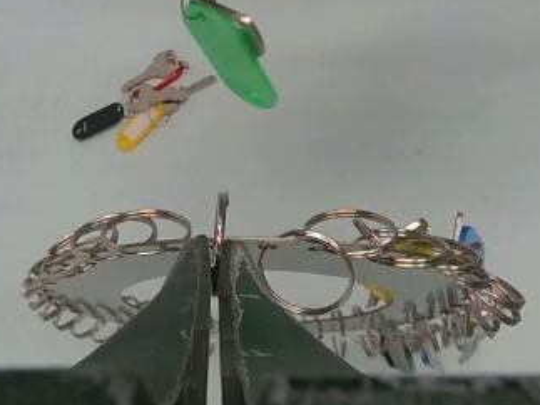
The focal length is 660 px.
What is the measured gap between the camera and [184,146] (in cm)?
49.5

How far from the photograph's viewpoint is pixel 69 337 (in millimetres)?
466

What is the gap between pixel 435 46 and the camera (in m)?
0.47

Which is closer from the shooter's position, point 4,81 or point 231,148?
point 231,148

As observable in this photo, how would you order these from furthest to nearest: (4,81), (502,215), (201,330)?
1. (4,81)
2. (502,215)
3. (201,330)

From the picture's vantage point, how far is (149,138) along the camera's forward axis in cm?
50.6

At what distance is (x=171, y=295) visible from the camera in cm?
10.7

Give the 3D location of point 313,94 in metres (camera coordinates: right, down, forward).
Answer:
(0.031, -0.079, 0.479)

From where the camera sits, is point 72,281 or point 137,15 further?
point 137,15

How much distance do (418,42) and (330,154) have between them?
0.341 feet

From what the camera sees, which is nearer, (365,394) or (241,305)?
(365,394)

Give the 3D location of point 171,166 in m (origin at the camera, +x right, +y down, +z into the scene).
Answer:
(-0.075, -0.027, 0.491)

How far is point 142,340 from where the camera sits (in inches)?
3.47

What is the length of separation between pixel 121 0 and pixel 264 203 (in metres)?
0.25

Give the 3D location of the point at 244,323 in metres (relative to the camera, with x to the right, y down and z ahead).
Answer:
(-0.004, 0.018, 0.096)

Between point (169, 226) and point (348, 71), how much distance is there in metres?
0.17

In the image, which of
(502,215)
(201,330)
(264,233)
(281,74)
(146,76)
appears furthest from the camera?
(146,76)

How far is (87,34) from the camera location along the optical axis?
56.5 centimetres

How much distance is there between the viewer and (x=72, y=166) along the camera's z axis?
0.52 metres

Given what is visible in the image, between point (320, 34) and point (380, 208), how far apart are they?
0.488ft

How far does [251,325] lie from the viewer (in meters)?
0.10

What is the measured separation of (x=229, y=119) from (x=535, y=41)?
219mm

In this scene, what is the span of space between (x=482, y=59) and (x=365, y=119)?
0.290ft
